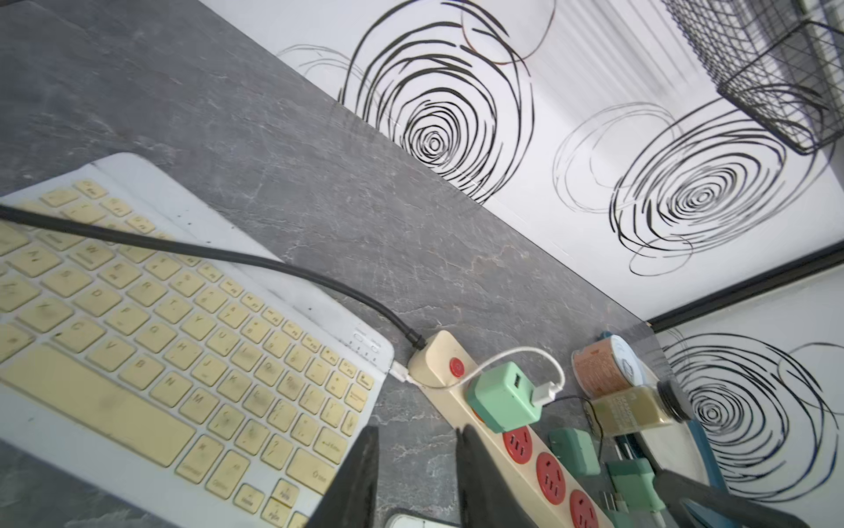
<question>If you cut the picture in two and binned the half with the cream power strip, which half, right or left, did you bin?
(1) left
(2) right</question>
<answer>(2)</answer>
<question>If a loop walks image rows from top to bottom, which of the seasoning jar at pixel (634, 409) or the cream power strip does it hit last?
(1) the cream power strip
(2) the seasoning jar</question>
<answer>(1)</answer>
